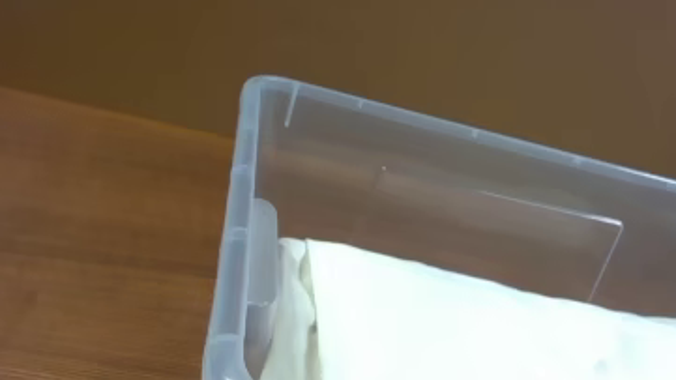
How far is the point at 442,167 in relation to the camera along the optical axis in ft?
1.335

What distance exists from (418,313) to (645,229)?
23.1 centimetres

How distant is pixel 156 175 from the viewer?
1.662 feet

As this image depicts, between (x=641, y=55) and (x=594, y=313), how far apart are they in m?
0.341

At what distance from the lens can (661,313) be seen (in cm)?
47.9

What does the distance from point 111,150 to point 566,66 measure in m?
0.434

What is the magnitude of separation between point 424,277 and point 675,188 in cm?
21.8

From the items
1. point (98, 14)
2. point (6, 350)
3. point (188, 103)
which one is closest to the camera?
point (6, 350)

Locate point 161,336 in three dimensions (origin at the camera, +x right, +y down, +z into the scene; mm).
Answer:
(-102, 85, 347)

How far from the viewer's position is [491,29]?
57.8cm

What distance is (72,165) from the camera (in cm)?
48.2

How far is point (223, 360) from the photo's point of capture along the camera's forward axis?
156 mm

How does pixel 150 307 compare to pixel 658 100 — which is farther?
pixel 658 100

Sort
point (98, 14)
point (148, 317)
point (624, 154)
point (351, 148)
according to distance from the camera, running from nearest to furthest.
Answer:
1. point (148, 317)
2. point (351, 148)
3. point (98, 14)
4. point (624, 154)

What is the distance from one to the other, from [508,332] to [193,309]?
0.619ft

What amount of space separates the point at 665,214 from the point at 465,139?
0.170 m

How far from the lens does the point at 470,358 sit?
11.59 inches

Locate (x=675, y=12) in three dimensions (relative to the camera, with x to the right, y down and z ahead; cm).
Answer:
(32.0, -16.8, 58.3)

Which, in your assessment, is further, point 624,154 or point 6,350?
point 624,154

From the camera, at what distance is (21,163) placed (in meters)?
0.465

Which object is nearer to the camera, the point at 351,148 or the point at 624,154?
the point at 351,148

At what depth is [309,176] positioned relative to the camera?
400mm

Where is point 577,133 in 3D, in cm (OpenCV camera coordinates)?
(25.2, -5.8, 64.2)
